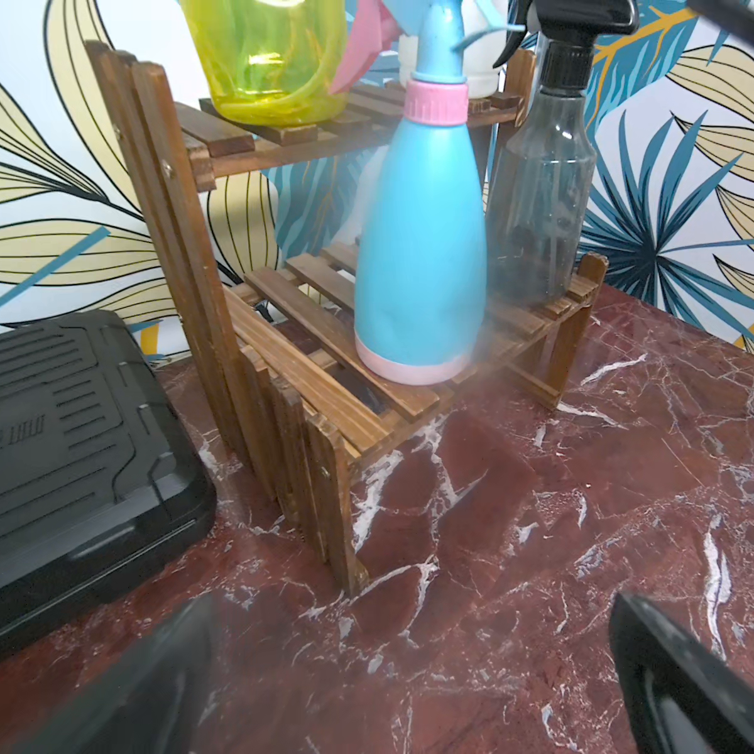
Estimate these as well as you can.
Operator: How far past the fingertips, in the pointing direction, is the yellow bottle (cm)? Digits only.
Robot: 19.4
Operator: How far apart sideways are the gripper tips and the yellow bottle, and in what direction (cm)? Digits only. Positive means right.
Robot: -7.1
